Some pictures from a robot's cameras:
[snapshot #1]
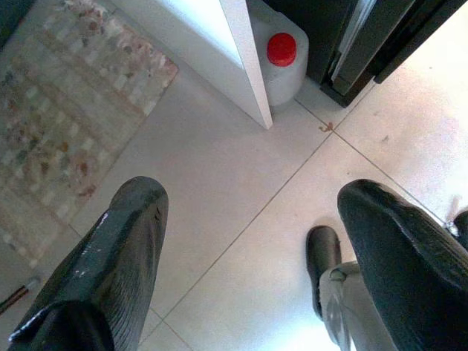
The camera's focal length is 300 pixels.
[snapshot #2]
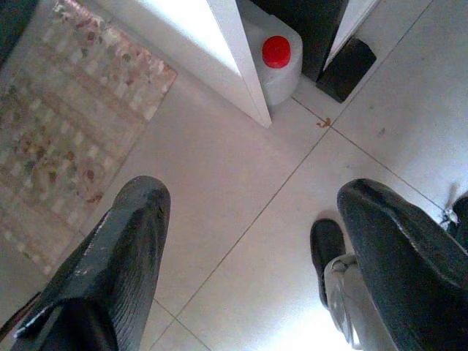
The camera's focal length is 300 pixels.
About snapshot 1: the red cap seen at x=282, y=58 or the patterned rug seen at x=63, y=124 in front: red cap
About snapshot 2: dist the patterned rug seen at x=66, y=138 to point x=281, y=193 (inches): 22
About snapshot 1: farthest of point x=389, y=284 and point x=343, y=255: point x=343, y=255
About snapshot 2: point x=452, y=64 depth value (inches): 24
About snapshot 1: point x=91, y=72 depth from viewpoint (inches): 30
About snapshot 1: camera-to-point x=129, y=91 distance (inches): 29
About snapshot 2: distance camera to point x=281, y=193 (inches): 26
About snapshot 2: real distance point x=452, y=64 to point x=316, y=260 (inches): 19
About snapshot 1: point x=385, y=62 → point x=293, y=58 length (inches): 7
